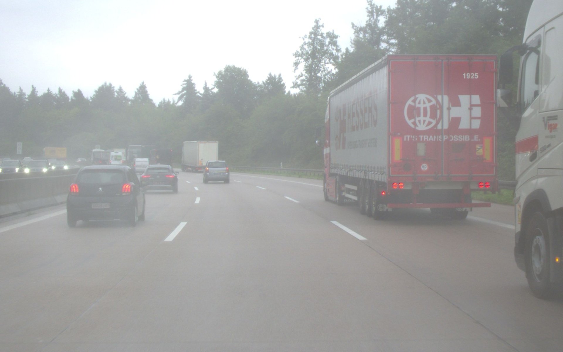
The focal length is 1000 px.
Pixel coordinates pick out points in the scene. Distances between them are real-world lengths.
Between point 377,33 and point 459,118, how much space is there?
8.52 feet

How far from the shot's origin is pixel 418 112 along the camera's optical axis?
22242 millimetres

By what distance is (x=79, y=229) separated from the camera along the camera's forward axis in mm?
21779

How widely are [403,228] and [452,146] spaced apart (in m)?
2.12

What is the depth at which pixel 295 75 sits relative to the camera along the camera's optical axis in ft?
73.3

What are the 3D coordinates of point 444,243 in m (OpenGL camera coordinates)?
(3.10, -1.33, -18.86)

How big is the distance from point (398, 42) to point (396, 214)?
3.79 m

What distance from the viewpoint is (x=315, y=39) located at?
22.4 meters

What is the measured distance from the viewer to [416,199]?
24689 mm

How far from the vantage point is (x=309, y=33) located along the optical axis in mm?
22339

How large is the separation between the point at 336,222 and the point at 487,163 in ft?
11.8

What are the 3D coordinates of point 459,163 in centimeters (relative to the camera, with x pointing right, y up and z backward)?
(400, 20, -2237)

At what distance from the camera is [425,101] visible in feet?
73.2

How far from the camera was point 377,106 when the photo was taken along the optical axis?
73.4 ft

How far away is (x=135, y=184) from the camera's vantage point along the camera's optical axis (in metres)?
21.8

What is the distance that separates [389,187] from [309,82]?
115 inches

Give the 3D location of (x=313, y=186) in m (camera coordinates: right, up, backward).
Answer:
(0.77, -0.31, -22.58)

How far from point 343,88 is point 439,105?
7.11 feet
